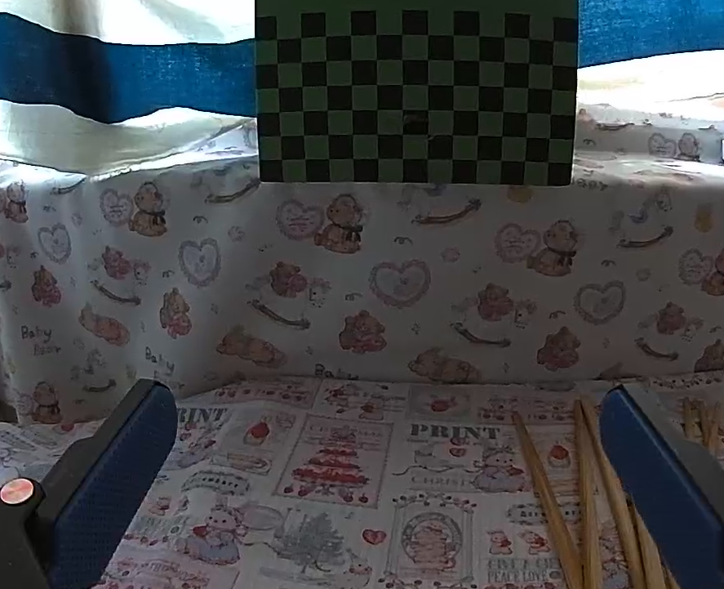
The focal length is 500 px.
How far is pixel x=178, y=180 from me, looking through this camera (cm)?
Roughly 30.3 cm from the viewpoint.
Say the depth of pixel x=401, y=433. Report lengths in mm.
About 293 mm from the camera.
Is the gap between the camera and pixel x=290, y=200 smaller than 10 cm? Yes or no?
no
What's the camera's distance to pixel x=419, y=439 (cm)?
Roughly 28.7 cm from the viewpoint.
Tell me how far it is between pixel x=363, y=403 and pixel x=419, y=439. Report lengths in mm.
Roughly 50 mm.
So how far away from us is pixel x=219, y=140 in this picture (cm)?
Close to 37.1 cm.
